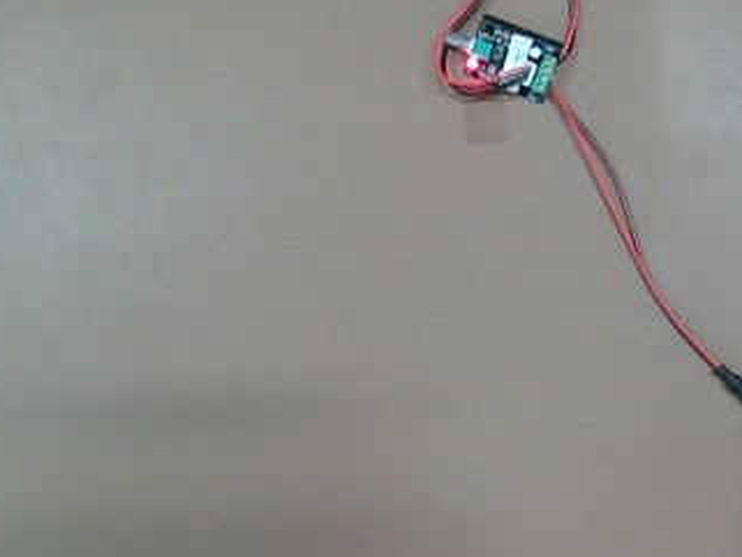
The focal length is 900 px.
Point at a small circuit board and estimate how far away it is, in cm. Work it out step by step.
Position in the image: (509, 52)
Edges: (469, 42), (553, 76)
Span in the image = √((553 - 469)² + (76 - 42)²) = 91 px
Real span ≈ 5.1 cm
Distance = focal length · real span / span in the image = 900 · 5.1 / 91 = 50.4 cm
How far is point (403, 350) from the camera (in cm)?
54.5
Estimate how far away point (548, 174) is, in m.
0.53
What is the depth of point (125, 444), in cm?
56.2
